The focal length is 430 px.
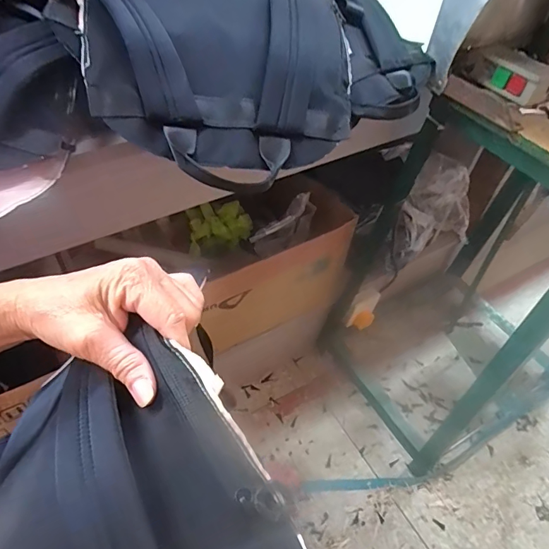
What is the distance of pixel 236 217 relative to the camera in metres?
1.014

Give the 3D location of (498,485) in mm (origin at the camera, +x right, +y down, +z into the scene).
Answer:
(535, 506, 1014)

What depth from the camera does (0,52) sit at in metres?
0.397

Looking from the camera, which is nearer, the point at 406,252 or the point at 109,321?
the point at 109,321

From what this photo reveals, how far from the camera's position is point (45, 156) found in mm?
405

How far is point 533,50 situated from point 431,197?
397mm

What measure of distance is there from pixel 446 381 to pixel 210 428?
1136mm

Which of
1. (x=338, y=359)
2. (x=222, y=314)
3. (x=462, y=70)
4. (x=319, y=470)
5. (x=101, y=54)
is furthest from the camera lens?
(x=338, y=359)

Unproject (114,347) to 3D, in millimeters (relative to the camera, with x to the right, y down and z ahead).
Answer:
(-92, 42, 241)

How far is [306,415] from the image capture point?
110.0 cm

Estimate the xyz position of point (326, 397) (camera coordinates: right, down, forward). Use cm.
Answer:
(14.0, 33.1, 113.7)

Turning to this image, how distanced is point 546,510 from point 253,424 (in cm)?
71.0

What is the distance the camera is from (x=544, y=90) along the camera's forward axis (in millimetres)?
568

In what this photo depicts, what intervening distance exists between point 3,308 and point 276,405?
0.929 m

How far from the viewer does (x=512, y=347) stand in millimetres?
679

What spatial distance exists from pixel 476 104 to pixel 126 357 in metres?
0.533

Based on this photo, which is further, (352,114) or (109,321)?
(352,114)

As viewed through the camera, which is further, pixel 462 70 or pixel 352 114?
pixel 462 70

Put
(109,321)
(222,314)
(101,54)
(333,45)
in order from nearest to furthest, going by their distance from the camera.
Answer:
(109,321) → (101,54) → (333,45) → (222,314)

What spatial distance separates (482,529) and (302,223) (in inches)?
31.22

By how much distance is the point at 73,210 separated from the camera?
19.42 inches

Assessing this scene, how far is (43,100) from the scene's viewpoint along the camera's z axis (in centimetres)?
42.1

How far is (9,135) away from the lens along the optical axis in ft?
1.288
